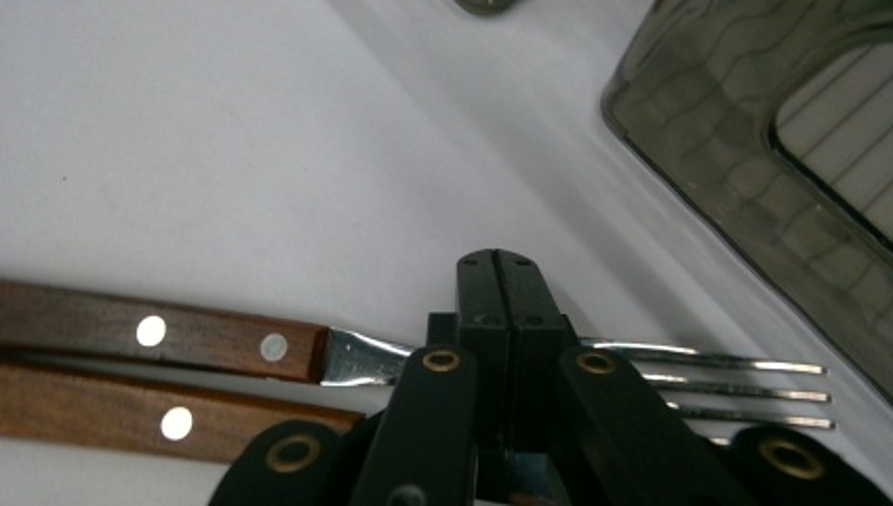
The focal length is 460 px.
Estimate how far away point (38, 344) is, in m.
0.099
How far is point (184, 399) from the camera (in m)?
0.095
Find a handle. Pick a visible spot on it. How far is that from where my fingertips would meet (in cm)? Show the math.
Where the fingertips would meet: pixel (482, 279), depth ≈ 11.2 cm
Handle: pixel (57, 321), depth ≈ 10.0 cm
Forward = object depth - fingertip depth = 10.0 - 11.2 = -1.2 cm
Right of the fingertips ≈ -9.4 cm
Down from the fingertips ≈ 0.9 cm
Straight-line distance = √(forward² + right² + down²) = √((-1.2)² + (-9.4)² + 0.9²) = 9.5 cm
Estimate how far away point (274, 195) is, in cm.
11.8
